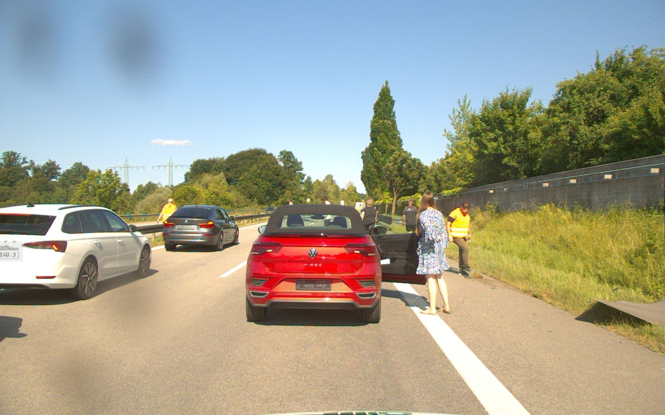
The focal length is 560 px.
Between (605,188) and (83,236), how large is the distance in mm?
15528

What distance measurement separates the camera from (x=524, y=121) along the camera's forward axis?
29.0m

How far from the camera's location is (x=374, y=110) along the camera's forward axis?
6548 centimetres

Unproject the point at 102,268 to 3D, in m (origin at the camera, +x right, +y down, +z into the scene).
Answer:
(-3.98, 1.03, 9.43)

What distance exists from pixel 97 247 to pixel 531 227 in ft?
52.9

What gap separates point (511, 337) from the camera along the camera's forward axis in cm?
669

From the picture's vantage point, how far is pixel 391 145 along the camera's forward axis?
63891 millimetres

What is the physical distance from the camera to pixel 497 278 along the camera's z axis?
12.4 m

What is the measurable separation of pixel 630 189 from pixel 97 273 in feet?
47.7

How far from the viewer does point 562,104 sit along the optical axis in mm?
21693

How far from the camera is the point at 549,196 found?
22.5 metres

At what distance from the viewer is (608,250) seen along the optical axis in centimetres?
1331

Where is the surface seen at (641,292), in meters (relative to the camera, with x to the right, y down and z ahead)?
(5.79, 1.61, 10.65)

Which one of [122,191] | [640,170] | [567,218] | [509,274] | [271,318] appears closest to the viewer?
[271,318]

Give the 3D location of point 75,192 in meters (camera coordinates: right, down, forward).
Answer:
(-33.30, -1.43, 71.00)

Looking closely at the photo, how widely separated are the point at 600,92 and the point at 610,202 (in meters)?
5.66

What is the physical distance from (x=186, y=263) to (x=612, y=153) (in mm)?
14242

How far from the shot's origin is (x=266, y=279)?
22.4 feet

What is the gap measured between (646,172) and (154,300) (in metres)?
13.5

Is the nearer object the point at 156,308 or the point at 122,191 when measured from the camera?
the point at 156,308

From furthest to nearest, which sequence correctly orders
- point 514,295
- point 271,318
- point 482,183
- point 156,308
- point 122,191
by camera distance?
1. point 122,191
2. point 482,183
3. point 514,295
4. point 156,308
5. point 271,318

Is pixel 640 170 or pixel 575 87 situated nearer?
pixel 640 170
